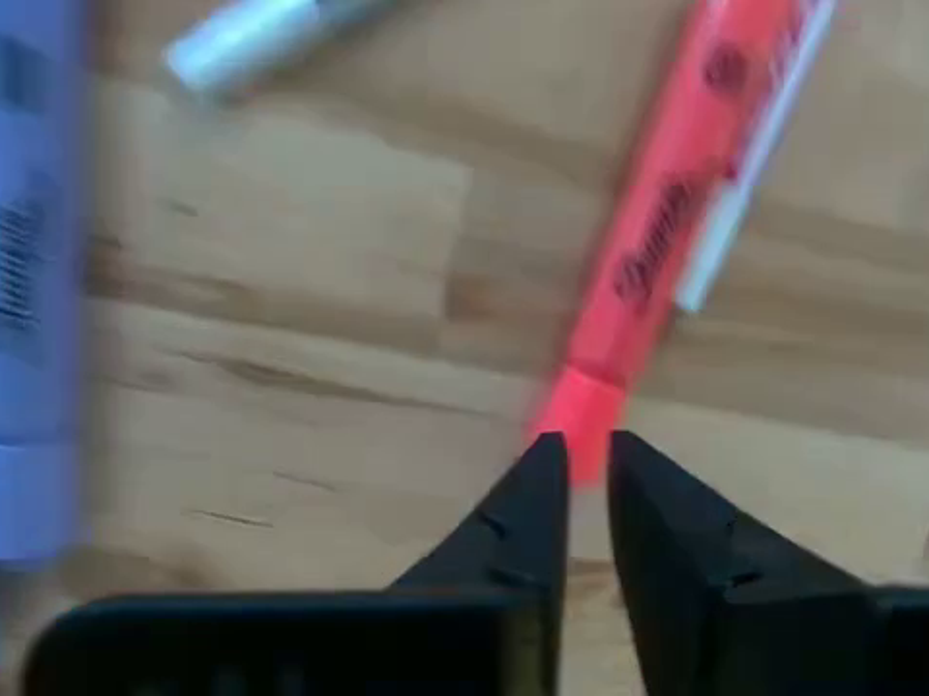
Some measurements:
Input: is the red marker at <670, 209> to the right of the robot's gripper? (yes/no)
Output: yes
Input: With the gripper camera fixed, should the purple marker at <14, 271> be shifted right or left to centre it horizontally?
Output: right
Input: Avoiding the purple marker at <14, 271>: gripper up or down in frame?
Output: down
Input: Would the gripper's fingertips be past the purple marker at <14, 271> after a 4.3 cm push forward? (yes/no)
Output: yes
